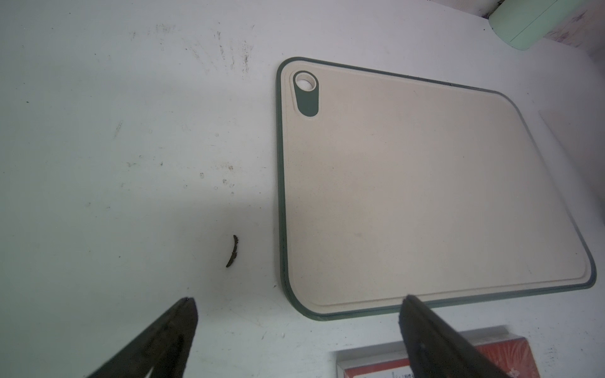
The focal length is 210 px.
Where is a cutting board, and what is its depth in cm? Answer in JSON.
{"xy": [423, 206], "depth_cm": 24.3}
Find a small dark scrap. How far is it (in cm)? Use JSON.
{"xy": [234, 254], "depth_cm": 18.3}
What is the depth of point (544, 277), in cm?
24.7
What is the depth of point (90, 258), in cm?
16.1
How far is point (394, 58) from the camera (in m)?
0.330
